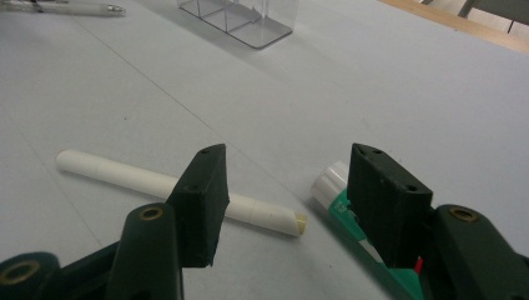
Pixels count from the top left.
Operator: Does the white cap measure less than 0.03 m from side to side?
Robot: Yes
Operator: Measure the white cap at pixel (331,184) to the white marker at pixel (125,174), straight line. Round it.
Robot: 0.11 m
